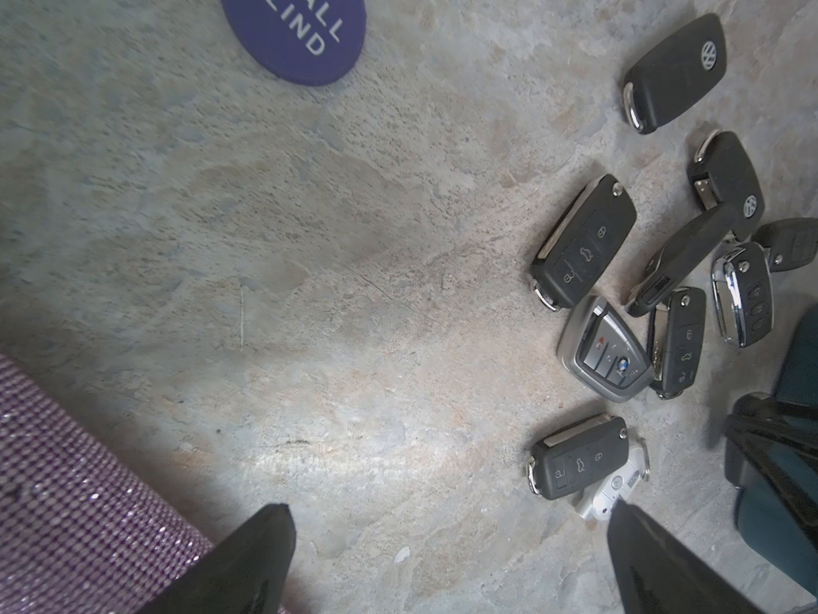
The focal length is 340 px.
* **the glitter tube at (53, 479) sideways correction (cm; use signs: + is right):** -11
